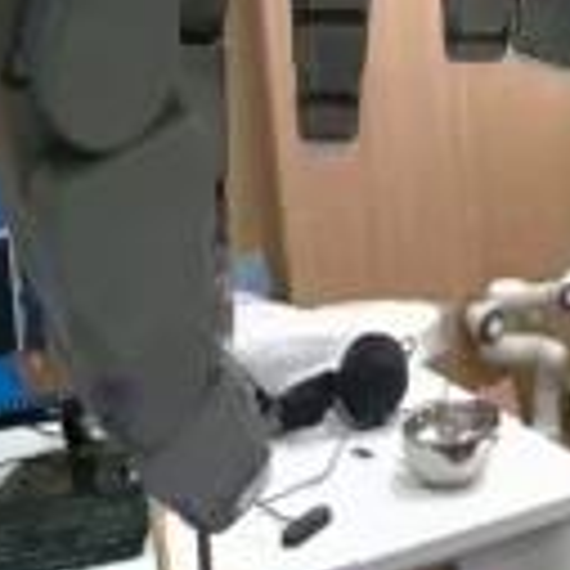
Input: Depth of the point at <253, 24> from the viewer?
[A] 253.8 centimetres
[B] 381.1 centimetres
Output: A
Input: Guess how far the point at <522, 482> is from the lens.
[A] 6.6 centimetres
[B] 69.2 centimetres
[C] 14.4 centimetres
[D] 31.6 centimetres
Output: B
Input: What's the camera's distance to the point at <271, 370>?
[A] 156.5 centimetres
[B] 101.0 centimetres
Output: B
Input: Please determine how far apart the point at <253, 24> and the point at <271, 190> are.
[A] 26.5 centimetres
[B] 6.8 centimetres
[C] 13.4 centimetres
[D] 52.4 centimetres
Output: D
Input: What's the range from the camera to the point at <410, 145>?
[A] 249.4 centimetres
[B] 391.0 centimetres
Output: A
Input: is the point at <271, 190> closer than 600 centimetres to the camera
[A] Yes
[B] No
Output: A
